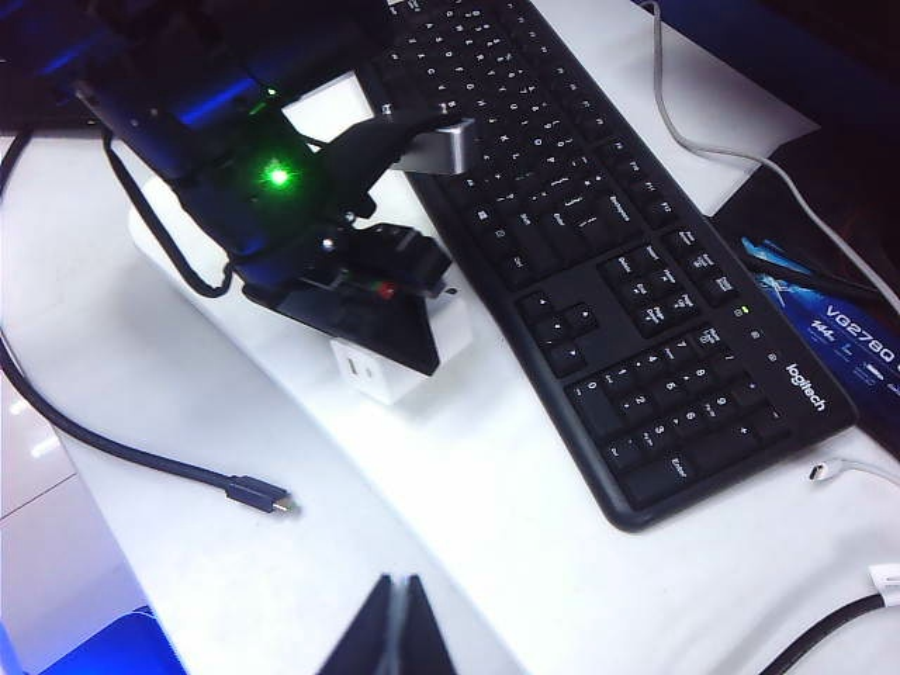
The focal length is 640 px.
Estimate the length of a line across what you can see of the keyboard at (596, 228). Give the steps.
Actual span ~ 15.0 cm
Opposite edges: (481, 297), (675, 182)
Apparent span = sqrt((675 - 481)**2 + (297 - 182)**2) = 226 px
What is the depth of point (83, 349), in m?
0.430
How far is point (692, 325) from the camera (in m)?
0.375
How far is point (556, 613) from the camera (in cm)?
32.3
